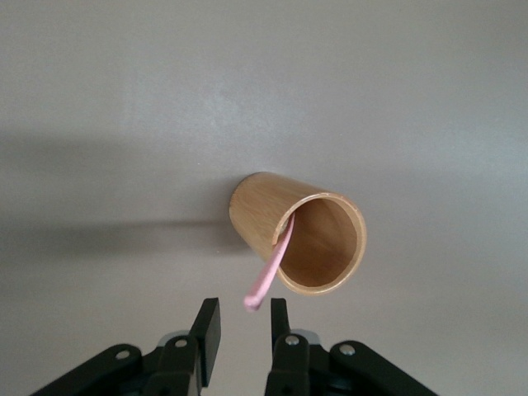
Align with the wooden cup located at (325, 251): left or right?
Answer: Right.
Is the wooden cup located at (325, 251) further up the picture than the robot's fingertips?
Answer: Yes.
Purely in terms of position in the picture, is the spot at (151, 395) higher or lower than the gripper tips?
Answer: Lower.
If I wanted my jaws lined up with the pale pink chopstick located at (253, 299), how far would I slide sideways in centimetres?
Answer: 0.4 centimeters to the right.
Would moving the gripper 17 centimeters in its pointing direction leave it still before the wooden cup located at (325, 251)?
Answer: No.
